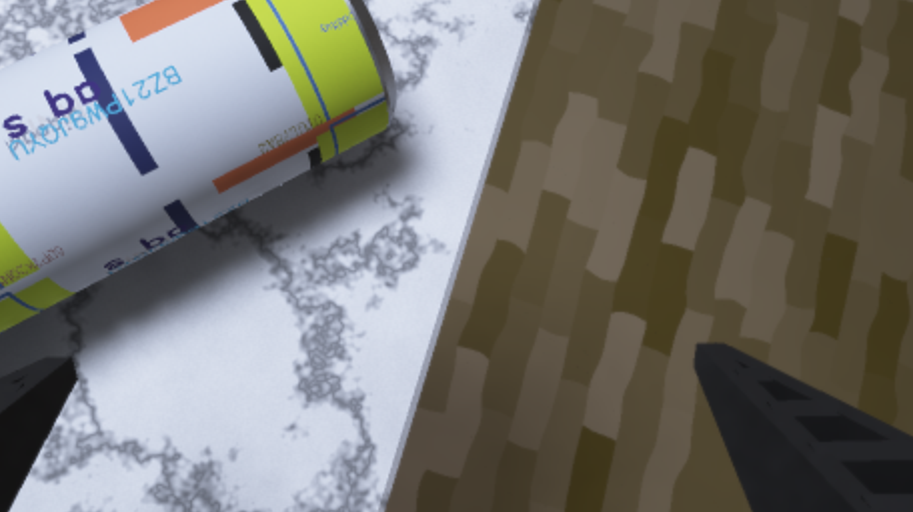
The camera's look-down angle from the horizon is 77°.
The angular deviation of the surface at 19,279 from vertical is 30°.
